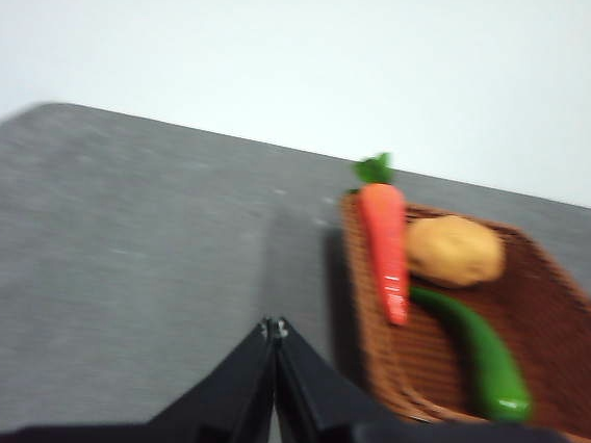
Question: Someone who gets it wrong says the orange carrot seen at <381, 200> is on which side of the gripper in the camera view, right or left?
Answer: Left.

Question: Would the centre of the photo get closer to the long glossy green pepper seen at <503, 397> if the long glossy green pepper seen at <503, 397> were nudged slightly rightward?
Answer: No.

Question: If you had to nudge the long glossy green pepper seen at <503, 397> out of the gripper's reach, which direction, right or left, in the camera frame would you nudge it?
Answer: Right.

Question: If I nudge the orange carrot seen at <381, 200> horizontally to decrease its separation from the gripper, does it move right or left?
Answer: Left.

